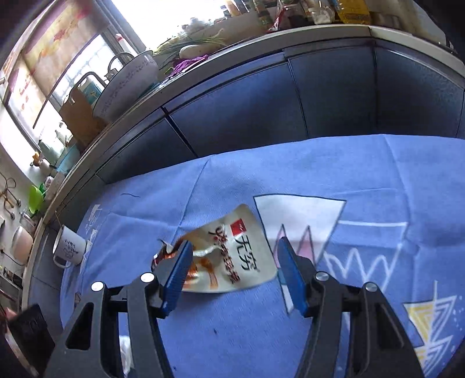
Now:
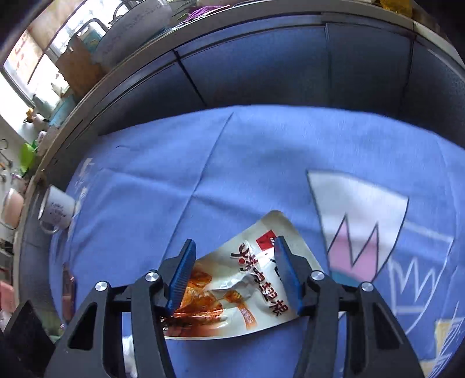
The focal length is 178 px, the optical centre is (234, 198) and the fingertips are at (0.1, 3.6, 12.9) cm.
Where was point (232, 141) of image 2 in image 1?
[206, 183]
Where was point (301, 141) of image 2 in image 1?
[251, 175]
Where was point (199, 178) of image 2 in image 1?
[183, 214]
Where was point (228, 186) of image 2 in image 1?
[203, 217]
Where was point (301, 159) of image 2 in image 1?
[250, 189]
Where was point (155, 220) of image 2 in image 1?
[152, 249]
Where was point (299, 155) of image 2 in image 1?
[249, 186]
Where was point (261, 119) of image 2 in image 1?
[226, 163]
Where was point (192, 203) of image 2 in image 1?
[178, 232]
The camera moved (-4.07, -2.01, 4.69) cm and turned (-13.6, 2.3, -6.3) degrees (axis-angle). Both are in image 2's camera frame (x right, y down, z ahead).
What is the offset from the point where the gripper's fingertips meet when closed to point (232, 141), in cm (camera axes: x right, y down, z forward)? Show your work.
Match in image 1: (206, 183)
Lens distortion: small
Without the rotation = (206, 183) rotated by (13.6, -2.3, 6.3) degrees = (201, 135)
Shift in x = 201 - 232 = -31 px
Pixels from centre = 201 - 234 = -33 px
Depth = (focal length * move right - pixels from centre * move ahead) / shift = (178 * (-4.07) - (-33) * 4.69) / (-31) = (-724.46 - (-154.77)) / (-31) = -569.69 / (-31) = 18.4 cm
Right of the camera ≈ -0.1 cm
Down from the camera ≈ -6.0 cm
Offset = (right, down, depth) - fingertips = (-0.1, -6.0, 18.4) - (0.1, 3.6, 12.9) = (-0.2, -9.6, 5.5) cm
Is that point where the fingertips would close? no
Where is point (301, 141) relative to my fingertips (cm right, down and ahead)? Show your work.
Match in image 1: (251, 175)
Lens distortion: too large to triangulate
Estimated depth ≈ 14.2 cm
Right of the camera ≈ 5.9 cm
Down from the camera ≈ -5.0 cm
Offset = (right, down, depth) - fingertips = (5.9, -5.0, 14.2) - (0.1, 3.6, 12.9) = (5.8, -8.6, 1.3) cm
Is that point where the fingertips would close? no
